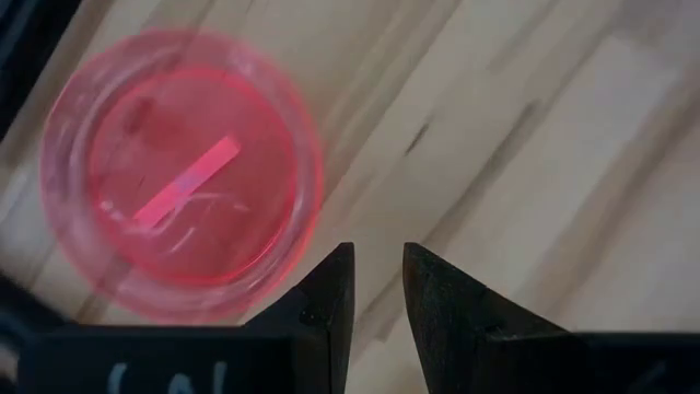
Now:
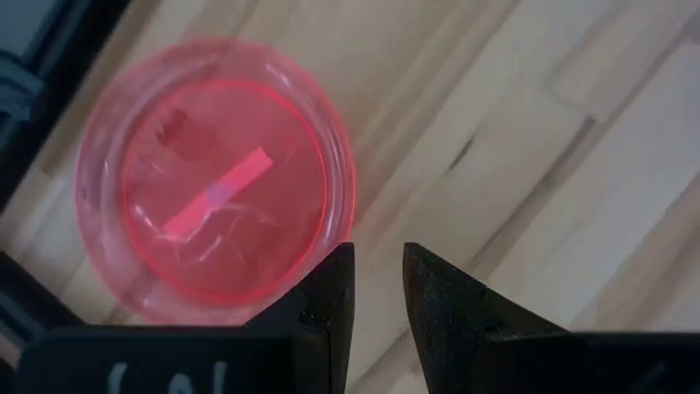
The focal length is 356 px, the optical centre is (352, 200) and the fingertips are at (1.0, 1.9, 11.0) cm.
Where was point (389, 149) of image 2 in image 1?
[351, 135]
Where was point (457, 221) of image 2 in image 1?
[416, 200]
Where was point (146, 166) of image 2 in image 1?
[113, 156]
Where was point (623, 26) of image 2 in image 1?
[556, 21]
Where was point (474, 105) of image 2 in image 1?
[426, 94]
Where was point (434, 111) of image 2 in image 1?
[391, 99]
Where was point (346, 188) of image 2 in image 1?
[313, 174]
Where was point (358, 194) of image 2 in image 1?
[324, 178]
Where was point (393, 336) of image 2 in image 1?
[362, 307]
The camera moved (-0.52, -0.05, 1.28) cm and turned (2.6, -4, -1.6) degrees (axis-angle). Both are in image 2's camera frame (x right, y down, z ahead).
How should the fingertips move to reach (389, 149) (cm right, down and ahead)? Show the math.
In image 1: (351, 135)
Lens distortion: small
Corrected for the turn = (351, 135) rotated by (-2.6, 4, 1.6) degrees = (377, 152)
Shift in x = 377 - 389 = -12 px
Pixels from centre = 377 - 352 = 25 px
Depth = (focal length * move right - pixels from centre * move ahead) / shift = (356 * (-0.52) - 25 * 1.28) / (-12) = (-185.12 - 32) / (-12) = -217.12 / (-12) = 18.1 cm
Right of the camera = (x - centre x) * depth / focal length = (389 - 352) * 18.1 / 356 = 1.9 cm
Down from the camera = (y - centre y) * depth / focal length = (149 - 200) * 18.1 / 356 = -2.6 cm
Offset = (right, down, depth) - fingertips = (1.9, -2.6, 18.1) - (1.0, 1.9, 11.0) = (0.9, -4.5, 7.1) cm
Would the fingertips close on that exact spot? no
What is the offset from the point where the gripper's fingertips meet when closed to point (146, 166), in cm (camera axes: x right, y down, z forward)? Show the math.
In image 1: (113, 156)
Lens distortion: small
Corrected for the turn = (113, 156) rotated by (-2.6, 4, 1.6) degrees = (150, 168)
Shift in x = 150 - 146 = 4 px, too small to triangulate
Estimated depth: about 19.9 cm
Right of the camera: about -11.7 cm
Down from the camera: about -1.9 cm
Offset = (right, down, depth) - fingertips = (-11.7, -1.9, 19.9) - (1.0, 1.9, 11.0) = (-12.7, -3.8, 8.9) cm
Would the fingertips close on that exact spot? no
